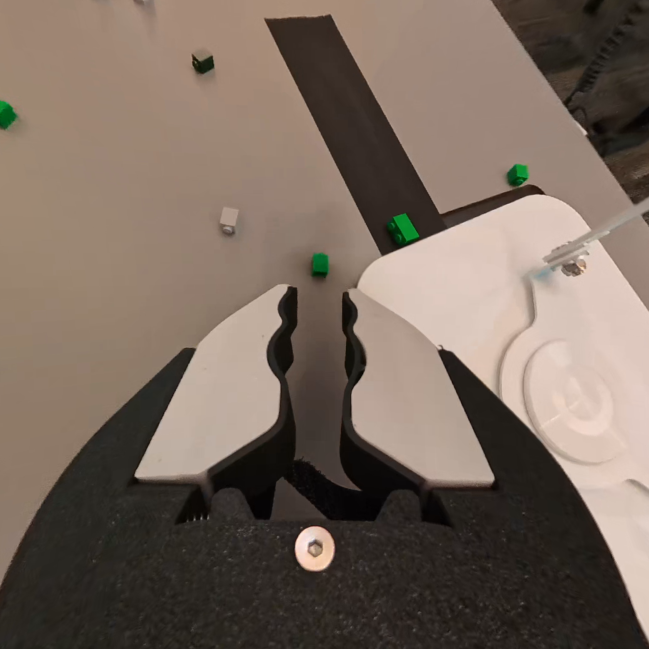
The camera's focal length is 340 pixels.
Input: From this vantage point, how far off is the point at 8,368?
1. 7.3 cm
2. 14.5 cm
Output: 2. 14.5 cm
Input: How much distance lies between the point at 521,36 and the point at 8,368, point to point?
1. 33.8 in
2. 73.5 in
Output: 2. 73.5 in
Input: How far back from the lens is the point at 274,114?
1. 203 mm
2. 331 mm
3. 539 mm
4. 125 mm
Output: 1. 203 mm
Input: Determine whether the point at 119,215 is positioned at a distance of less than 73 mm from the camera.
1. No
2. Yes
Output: 1. No
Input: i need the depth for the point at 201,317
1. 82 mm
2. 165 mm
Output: 2. 165 mm
